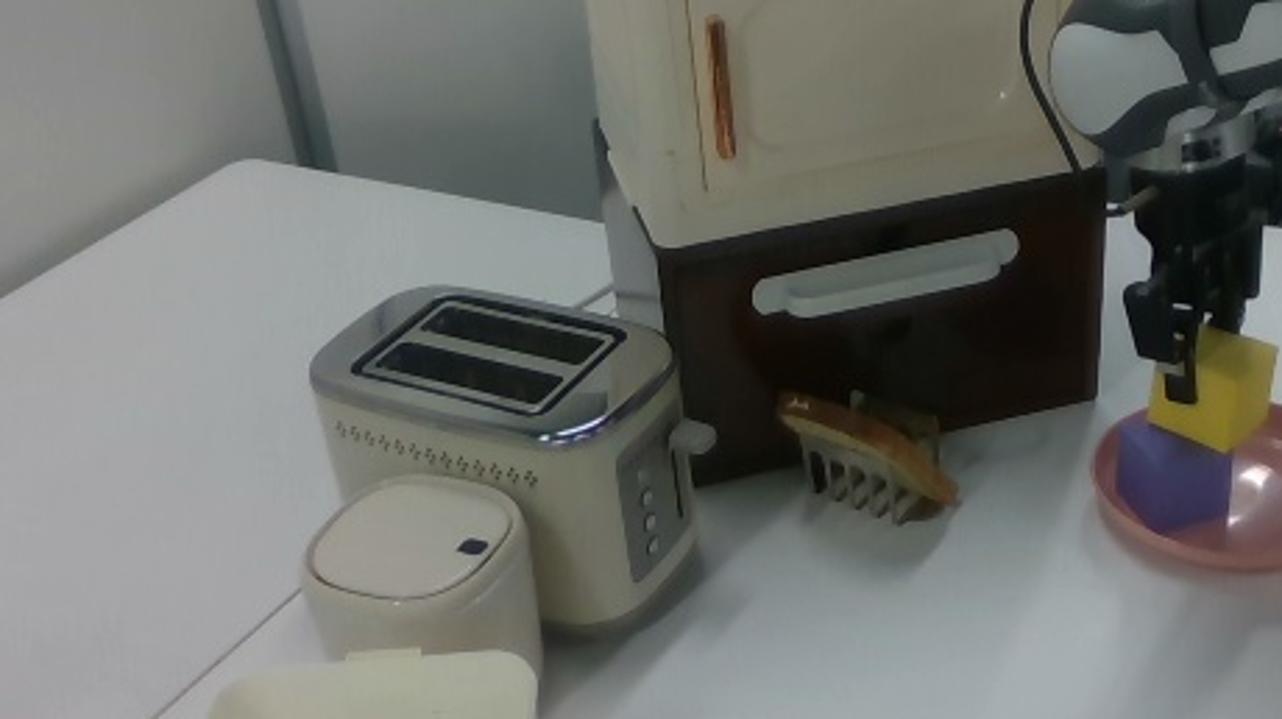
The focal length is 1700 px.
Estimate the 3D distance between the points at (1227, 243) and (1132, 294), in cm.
9.1
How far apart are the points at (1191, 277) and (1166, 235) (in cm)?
3.8
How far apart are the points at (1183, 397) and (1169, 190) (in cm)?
15.3
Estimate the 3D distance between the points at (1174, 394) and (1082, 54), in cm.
31.1
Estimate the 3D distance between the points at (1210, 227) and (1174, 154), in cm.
5.9
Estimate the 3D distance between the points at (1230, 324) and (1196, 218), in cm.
12.3
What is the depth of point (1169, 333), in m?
1.144
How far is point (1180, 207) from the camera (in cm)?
112.1
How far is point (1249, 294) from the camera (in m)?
1.212
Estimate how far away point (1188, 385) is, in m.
1.183
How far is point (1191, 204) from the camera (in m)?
1.117
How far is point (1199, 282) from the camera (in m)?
1.152
